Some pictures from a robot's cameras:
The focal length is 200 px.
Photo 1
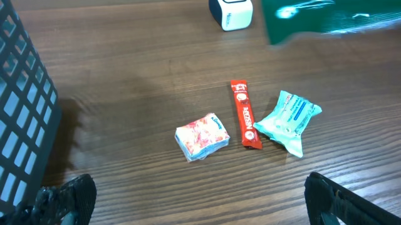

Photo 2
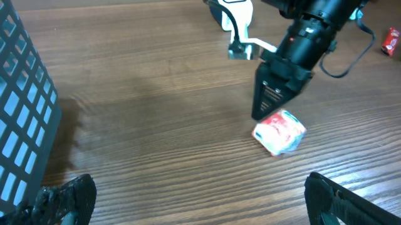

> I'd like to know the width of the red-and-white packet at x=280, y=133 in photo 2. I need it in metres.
approx. 0.066 meters
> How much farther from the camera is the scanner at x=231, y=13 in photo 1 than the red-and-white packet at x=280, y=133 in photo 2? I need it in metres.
0.191 meters
